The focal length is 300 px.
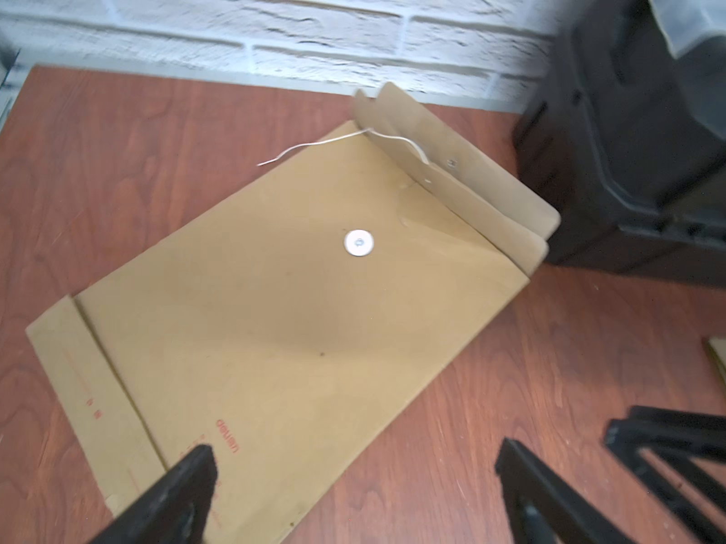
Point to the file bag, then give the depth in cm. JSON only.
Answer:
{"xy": [284, 329], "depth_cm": 25.7}

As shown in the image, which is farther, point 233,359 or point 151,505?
point 233,359

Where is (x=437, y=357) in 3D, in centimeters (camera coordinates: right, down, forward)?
(5.9, 6.4, 24.1)

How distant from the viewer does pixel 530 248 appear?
0.281 meters

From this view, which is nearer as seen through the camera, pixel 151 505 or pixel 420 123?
pixel 151 505

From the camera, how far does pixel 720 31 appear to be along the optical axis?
19.0 centimetres

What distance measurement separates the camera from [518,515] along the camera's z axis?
0.081 meters

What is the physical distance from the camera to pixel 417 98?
432 mm

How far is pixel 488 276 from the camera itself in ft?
0.892

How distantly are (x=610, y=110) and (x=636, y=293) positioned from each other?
0.198 m

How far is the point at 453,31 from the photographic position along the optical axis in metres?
0.373

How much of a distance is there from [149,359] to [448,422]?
9.99 inches

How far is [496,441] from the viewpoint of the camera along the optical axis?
0.846 ft

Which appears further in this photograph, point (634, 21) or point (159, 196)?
point (159, 196)

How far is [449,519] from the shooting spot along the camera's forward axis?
0.767ft

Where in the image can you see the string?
(331,141)

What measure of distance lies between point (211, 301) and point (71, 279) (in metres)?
0.127

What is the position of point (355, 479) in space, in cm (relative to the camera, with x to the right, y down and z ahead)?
(-0.6, 15.3, 23.6)

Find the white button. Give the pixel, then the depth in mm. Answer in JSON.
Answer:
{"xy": [358, 243], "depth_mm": 289}

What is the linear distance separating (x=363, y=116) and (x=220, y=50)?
0.645 feet
